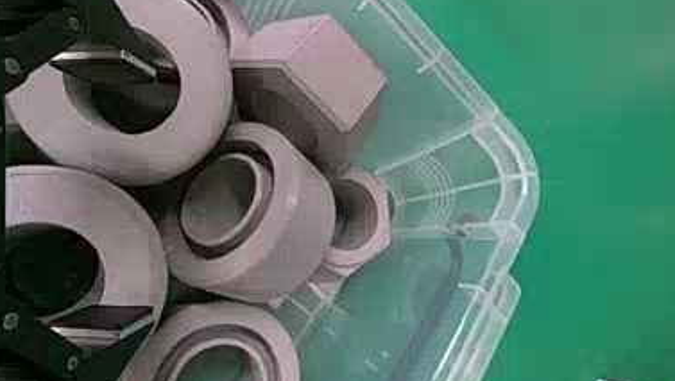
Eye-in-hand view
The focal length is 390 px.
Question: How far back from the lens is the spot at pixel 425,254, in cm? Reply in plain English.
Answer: Seen from the camera, the spot at pixel 425,254 lies at a depth of 25.5 cm.

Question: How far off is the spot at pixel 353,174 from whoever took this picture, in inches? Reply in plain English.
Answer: From the viewpoint of this photo, the spot at pixel 353,174 is 10.8 in away.

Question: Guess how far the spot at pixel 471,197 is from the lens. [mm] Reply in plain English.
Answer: In camera coordinates, the spot at pixel 471,197 has a depth of 255 mm.

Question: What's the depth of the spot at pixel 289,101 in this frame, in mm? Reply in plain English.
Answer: From the lens, the spot at pixel 289,101 is about 218 mm away.

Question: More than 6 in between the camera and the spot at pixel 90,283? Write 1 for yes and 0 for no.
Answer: 1

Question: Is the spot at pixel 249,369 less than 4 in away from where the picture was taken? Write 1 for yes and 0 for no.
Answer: 0

